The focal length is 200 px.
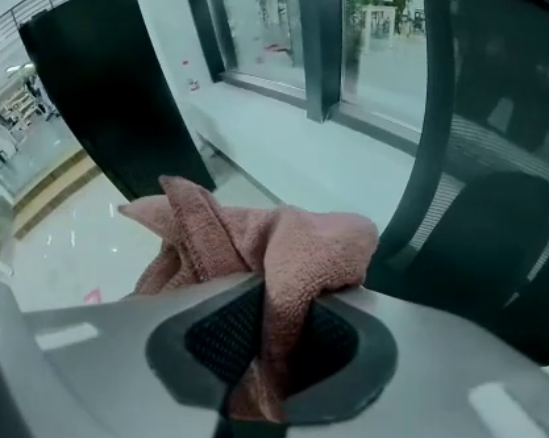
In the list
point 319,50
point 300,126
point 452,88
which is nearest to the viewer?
point 452,88

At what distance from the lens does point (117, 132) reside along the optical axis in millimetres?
582

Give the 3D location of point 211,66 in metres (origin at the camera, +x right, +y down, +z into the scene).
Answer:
(-0.445, -1.008, 1.049)

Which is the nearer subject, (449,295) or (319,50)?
(449,295)

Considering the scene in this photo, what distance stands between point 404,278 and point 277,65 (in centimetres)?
102.7

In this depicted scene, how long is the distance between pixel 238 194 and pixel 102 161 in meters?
0.69

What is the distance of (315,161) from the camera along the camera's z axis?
2.011 ft

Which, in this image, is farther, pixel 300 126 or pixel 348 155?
pixel 300 126

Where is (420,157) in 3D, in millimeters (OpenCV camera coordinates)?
(190, -72, 210)

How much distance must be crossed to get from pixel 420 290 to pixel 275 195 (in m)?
0.73

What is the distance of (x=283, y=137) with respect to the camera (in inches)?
27.47

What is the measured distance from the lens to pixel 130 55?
0.44 metres

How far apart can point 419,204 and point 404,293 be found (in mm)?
166

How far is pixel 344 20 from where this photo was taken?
0.41 metres

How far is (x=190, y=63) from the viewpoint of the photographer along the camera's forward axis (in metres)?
0.94

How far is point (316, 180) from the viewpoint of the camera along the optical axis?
22.79 inches

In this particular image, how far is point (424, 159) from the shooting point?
0.21 meters

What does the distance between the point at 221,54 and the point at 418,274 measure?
151.8cm

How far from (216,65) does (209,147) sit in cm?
60.0

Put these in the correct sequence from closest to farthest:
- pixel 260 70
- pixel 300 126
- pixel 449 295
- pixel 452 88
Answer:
pixel 452 88
pixel 449 295
pixel 300 126
pixel 260 70

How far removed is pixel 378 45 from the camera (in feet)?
1.33

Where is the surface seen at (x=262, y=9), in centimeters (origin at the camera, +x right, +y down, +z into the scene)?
(-6.4, -93.6, 58.6)

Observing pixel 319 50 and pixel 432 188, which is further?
pixel 319 50
